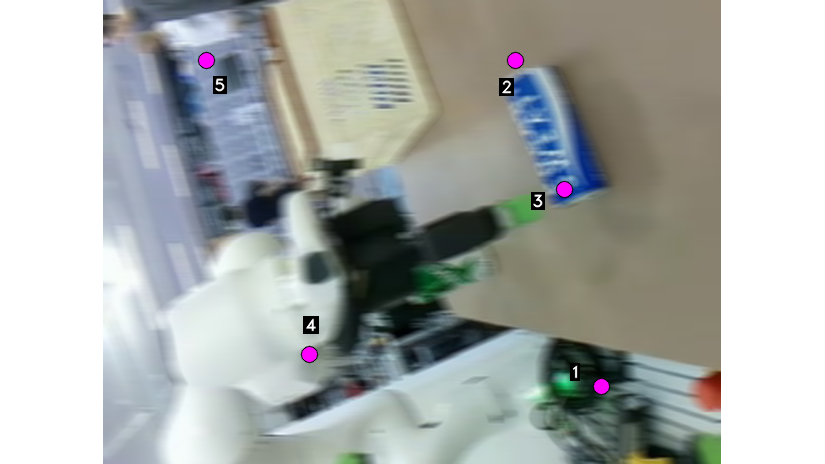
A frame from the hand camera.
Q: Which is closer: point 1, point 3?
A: point 3
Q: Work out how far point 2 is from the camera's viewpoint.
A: about 59.0 cm
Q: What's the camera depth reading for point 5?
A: about 455.4 cm
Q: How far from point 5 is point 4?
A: about 462.1 cm
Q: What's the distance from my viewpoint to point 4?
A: about 50.7 cm
